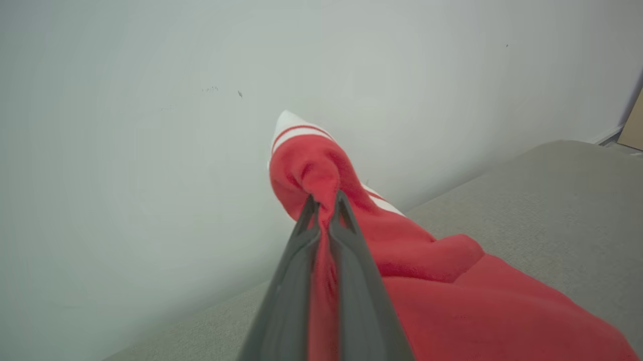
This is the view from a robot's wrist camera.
Q: With pixel (547,21) as zero, what's the depth of pixel (593,132)? No need to be exact.
A: About 30 cm
Q: From the camera, how far is pixel (63,210)? No need to be exact.
A: About 33 cm
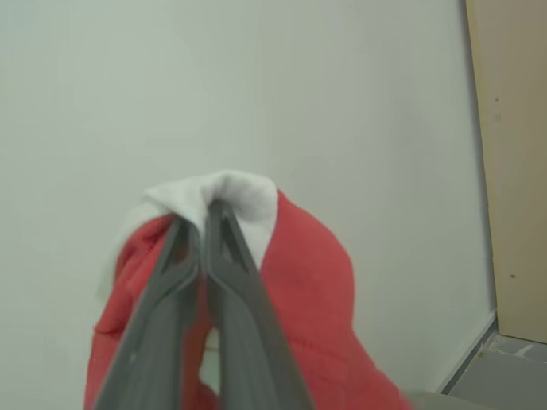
Q: From the camera, how far is pixel (376,71)? No need to be exact.
A: About 83 cm
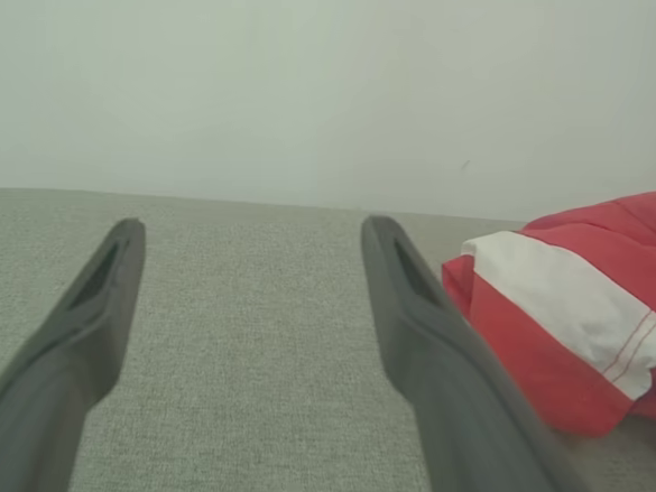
Q: From the camera, how far is pixel (284,191)? No need to be exact.
A: About 66 cm
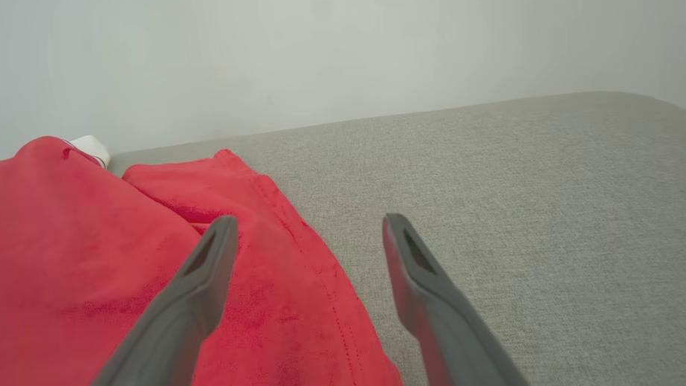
Q: From the camera, how far is pixel (466,33)? No need to be exact.
A: About 55 cm
